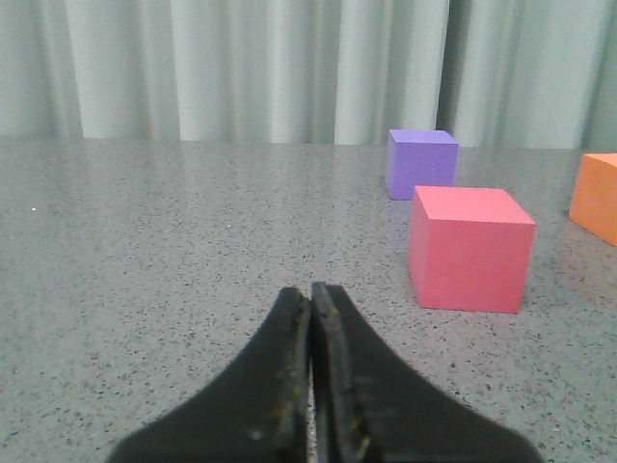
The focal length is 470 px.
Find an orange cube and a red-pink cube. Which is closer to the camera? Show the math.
Orange cube: pixel (594, 198), depth ~ 40.0 cm
Red-pink cube: pixel (472, 233), depth ~ 27.1 cm
Compare the depths: 27.1 < 40.0
Answer: red-pink cube
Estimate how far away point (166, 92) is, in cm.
69.0
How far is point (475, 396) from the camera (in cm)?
22.3
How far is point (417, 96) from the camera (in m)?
0.670
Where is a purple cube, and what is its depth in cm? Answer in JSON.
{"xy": [422, 156], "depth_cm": 45.5}
